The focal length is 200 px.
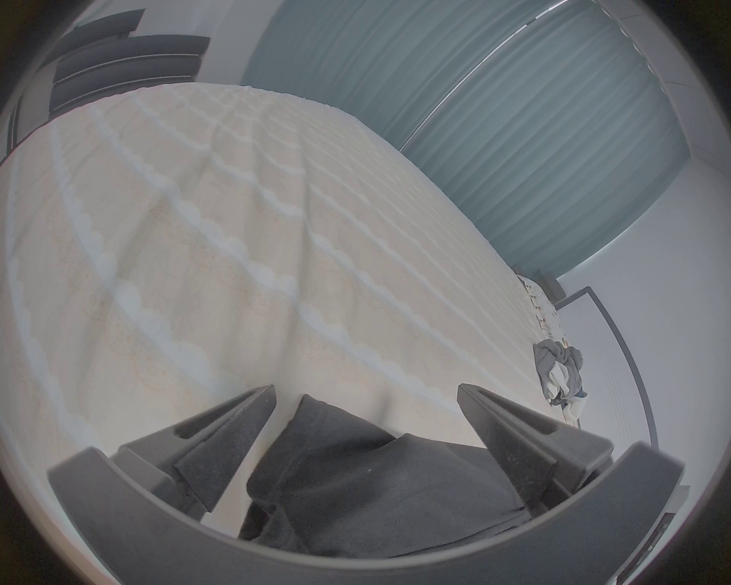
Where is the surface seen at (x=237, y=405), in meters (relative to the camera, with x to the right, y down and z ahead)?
(-0.052, 0.046, 0.065)

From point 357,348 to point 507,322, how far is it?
0.484 meters

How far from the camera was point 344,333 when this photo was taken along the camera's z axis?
154 millimetres

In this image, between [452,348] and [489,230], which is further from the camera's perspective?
[489,230]

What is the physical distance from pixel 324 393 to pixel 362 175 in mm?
383

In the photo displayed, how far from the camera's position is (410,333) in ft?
0.658

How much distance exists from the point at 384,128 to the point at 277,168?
1.393 meters

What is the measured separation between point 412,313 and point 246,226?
18.7 cm

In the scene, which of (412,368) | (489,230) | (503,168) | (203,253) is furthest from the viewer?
(489,230)

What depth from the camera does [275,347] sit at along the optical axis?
0.378 ft

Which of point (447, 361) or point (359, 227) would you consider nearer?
point (447, 361)

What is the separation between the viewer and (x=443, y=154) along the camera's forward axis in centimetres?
115.1

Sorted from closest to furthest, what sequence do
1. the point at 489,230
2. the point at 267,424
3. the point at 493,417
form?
the point at 493,417
the point at 267,424
the point at 489,230

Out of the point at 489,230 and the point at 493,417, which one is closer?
the point at 493,417

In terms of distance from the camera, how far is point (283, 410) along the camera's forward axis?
0.100 meters

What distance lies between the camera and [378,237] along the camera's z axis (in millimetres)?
260

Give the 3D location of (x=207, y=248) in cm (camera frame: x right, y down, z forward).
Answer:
(-11.3, -3.1, 11.6)

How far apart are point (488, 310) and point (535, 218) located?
1.472 meters

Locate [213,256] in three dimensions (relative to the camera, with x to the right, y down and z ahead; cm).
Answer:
(-10.7, -2.6, 11.7)

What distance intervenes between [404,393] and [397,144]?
1553 mm

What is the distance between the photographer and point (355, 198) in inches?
11.18

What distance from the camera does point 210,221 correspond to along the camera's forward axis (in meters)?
0.126

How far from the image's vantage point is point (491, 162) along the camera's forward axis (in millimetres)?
1081
